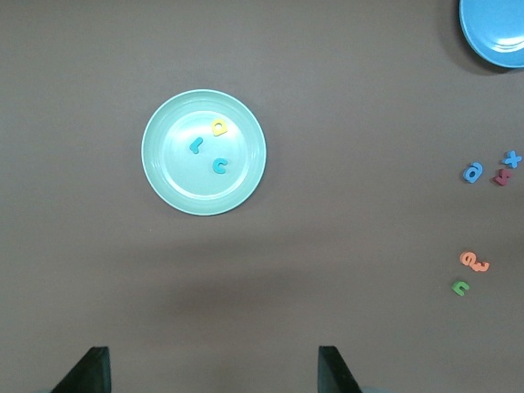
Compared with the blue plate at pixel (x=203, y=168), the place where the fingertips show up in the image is lower.
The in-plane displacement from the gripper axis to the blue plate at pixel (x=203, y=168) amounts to 5 centimetres to the left and 11 centimetres up.
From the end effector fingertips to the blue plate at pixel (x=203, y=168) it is 44 centimetres.
